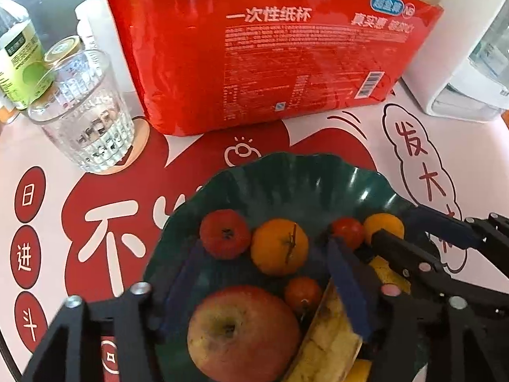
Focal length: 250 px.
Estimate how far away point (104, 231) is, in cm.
17.2
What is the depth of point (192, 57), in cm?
13.4
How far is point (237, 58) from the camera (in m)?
0.145
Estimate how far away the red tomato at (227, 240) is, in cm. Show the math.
True size ≈ 3.3 cm
Opposite edges: (215, 211), (234, 257)
Size in pixels = sqrt((234 - 215)^2 + (257 - 211)^2) = 50 px
Distance = focal length * true size / size in pixels = 250 * 3.3 / 50 = 16.5 cm
